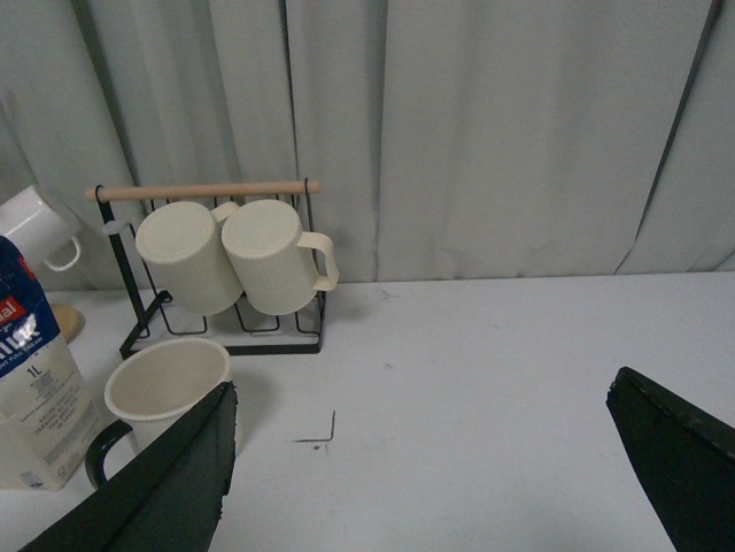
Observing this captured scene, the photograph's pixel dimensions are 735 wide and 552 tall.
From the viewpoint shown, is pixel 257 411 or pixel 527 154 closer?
pixel 257 411

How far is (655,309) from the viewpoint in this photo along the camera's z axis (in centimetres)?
57.2

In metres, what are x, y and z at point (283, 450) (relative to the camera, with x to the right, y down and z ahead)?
(-0.075, 0.149, 0.403)

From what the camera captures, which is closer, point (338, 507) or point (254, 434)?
point (338, 507)

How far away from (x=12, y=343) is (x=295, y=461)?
230 mm

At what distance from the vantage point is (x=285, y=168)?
523mm

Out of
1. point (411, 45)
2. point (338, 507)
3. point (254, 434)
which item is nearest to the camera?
point (338, 507)

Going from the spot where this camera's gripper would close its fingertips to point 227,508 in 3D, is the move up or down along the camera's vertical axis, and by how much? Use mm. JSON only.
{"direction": "down", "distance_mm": 156}

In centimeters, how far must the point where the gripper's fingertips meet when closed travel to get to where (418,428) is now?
34.2

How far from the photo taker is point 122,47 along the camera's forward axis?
46.9 centimetres

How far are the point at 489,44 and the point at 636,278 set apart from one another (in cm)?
38.9

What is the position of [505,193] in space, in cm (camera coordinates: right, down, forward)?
(16.8, -10.7, 55.7)

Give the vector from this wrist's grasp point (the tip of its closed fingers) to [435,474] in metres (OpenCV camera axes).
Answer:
(0.048, 0.138, 0.279)

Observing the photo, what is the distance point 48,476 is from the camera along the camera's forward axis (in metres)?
0.369

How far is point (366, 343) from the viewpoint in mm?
529

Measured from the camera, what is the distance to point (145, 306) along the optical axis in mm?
582

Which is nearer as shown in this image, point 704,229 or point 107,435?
point 107,435

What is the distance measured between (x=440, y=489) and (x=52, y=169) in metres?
0.539

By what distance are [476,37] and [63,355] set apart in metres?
0.473

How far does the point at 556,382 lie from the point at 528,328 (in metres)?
0.091

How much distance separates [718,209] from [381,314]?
442 mm

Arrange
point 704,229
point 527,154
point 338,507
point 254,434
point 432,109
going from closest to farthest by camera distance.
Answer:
point 338,507 < point 254,434 < point 432,109 < point 527,154 < point 704,229

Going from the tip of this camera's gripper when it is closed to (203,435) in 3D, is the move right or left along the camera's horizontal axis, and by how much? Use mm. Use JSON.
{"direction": "left", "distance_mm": 37}

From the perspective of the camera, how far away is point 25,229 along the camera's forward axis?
463 millimetres

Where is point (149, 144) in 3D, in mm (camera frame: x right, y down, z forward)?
(-253, -159, 526)

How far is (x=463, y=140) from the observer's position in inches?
20.30

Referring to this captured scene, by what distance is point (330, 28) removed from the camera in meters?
0.445
